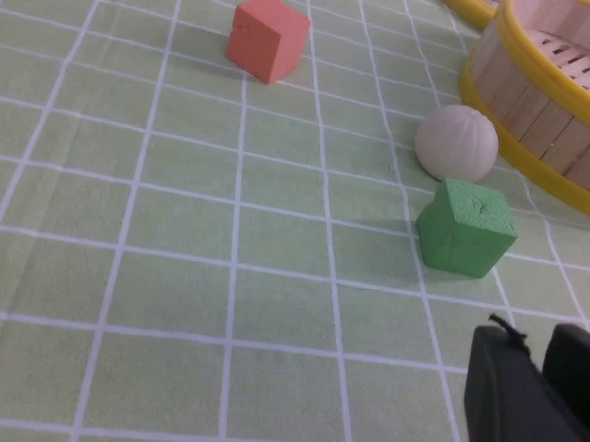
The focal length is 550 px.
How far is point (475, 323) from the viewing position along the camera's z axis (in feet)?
0.85

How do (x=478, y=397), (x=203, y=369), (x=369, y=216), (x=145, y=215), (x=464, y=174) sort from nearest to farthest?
(x=478, y=397), (x=203, y=369), (x=145, y=215), (x=369, y=216), (x=464, y=174)

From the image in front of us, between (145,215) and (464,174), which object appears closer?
(145,215)

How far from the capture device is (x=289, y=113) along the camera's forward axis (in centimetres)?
33.2

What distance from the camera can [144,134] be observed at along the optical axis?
28.0 cm

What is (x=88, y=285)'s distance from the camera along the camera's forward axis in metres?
0.21

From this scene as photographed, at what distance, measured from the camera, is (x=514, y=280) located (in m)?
0.29

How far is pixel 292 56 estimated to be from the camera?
0.35m

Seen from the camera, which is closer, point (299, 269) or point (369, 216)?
point (299, 269)

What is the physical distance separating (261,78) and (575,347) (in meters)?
0.28

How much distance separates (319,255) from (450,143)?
0.12 meters

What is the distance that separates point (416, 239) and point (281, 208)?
7.4cm

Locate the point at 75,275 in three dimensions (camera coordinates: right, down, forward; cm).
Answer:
(-8.2, 2.1, 21.2)

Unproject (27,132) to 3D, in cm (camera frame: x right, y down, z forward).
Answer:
(-12.0, -4.0, 25.6)

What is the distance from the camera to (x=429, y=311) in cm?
25.7

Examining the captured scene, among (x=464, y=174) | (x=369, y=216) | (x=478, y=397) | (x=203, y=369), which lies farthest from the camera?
(x=464, y=174)

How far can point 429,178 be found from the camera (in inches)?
13.08

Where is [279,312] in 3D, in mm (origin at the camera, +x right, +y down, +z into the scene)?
(-6, 38, 230)

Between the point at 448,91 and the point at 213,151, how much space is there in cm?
21.4

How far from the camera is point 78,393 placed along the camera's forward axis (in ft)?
0.60

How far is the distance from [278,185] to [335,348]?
0.10 meters

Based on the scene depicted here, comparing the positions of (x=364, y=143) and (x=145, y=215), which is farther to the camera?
(x=364, y=143)

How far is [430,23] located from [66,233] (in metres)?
0.39
